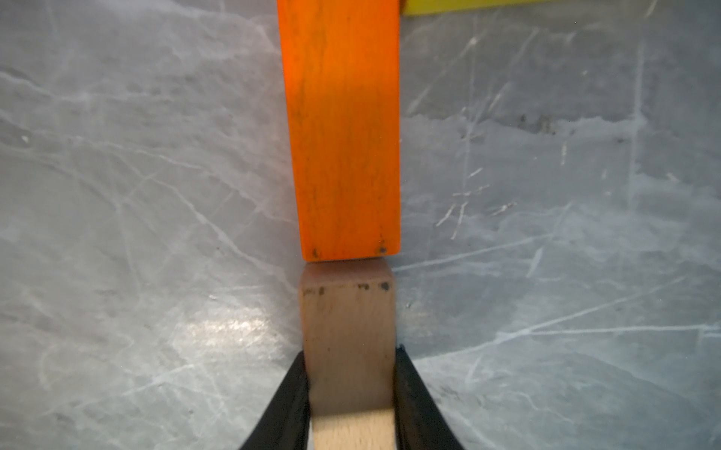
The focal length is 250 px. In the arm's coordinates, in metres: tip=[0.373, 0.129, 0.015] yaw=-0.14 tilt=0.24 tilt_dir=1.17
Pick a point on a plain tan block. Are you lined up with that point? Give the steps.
Plain tan block: pixel (348, 323)
Going straight down, the gripper lands at: (354, 364)
Offset right in the picture ≈ -0.003 m
Offset up in the picture ≈ 0.027 m
Picture right, in the arm's axes = (cos(yaw), sin(yaw)) = (cos(-0.14), sin(-0.14)) = (0.990, -0.140)
Picture up, in the arm's axes = (-sin(yaw), cos(yaw)) = (0.140, 0.990)
Move = offset right × picture right + offset up × picture up = -0.003 × (0.990, -0.140) + 0.027 × (0.140, 0.990) = (0.001, 0.027) m
Target = tip + move = (0.373, 0.129) + (0.001, 0.027) = (0.374, 0.156) m
Length of the move = √(0.001² + 0.027²) = 0.027 m
Lined up (within 0.02 m)? 0.027 ≥ 0.02, so no
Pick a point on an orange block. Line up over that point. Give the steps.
Orange block: pixel (343, 137)
Going straight down, the gripper lands at: (354, 364)
Offset right in the picture ≈ -0.005 m
Offset up in the picture ≈ 0.075 m
Picture right, in the arm's axes = (cos(yaw), sin(yaw)) = (cos(-0.14), sin(-0.14)) = (0.990, -0.140)
Picture up, in the arm's axes = (-sin(yaw), cos(yaw)) = (0.140, 0.990)
Move = offset right × picture right + offset up × picture up = -0.005 × (0.990, -0.140) + 0.075 × (0.140, 0.990) = (0.006, 0.075) m
Target = tip + move = (0.373, 0.129) + (0.006, 0.075) = (0.379, 0.204) m
Length of the move = √(0.006² + 0.075²) = 0.075 m
Already lined up (within 0.02 m)? 0.075 ≥ 0.02, so no
